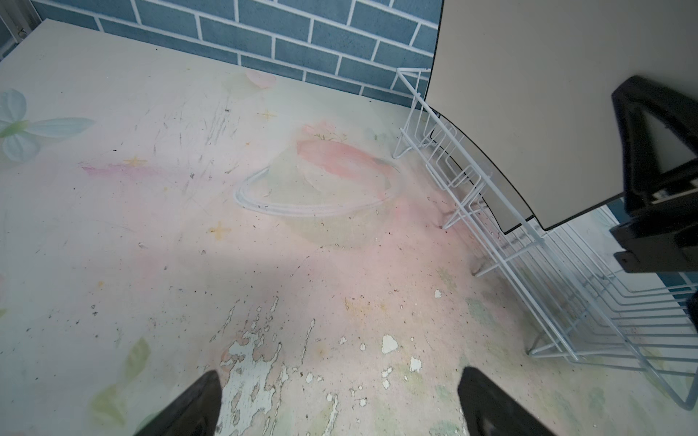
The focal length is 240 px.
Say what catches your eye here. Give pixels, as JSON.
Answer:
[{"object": "faint pale ring", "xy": [317, 196]}, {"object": "rack", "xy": [529, 271]}]

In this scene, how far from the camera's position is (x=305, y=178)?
365mm

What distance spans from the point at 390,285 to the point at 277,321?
0.148 meters

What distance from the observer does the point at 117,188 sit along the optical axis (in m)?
0.282

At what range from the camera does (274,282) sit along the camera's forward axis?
0.279 metres

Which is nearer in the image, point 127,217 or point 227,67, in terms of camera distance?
point 127,217

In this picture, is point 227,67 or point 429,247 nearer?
point 429,247

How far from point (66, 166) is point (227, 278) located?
0.222 m

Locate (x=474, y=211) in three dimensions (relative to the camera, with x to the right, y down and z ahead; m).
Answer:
(0.218, -0.040, 0.394)

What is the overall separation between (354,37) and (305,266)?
1.363ft

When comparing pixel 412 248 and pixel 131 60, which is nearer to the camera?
pixel 412 248

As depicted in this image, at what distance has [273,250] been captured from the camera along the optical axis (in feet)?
0.976

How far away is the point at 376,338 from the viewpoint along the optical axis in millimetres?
282

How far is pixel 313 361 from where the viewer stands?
0.253 m

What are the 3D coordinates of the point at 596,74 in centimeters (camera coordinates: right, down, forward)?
(20.0, -12.0, 19.1)

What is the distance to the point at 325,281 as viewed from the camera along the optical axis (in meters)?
0.297

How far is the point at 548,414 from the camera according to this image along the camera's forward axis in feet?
0.972

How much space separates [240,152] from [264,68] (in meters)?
0.237
